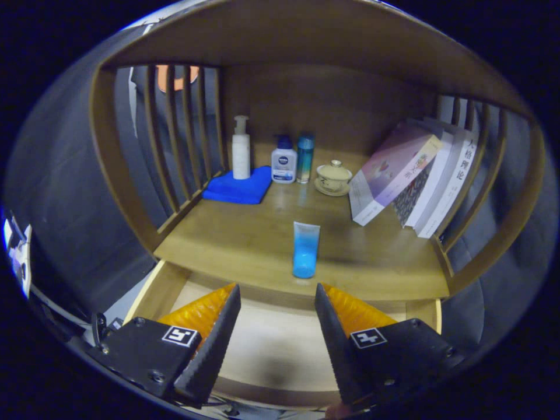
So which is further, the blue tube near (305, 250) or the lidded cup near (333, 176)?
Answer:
The lidded cup
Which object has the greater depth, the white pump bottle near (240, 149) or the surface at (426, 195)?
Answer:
The white pump bottle near (240, 149)
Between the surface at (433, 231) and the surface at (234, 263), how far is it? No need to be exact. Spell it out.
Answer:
Thirty-nine centimetres
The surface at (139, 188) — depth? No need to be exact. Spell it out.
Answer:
Eighty-nine centimetres
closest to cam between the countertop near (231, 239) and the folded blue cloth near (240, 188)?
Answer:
The countertop
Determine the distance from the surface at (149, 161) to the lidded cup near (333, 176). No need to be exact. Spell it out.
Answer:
One hundred three centimetres
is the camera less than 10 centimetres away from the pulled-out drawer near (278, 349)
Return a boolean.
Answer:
False
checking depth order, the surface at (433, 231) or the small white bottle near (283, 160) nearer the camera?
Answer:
The surface at (433, 231)
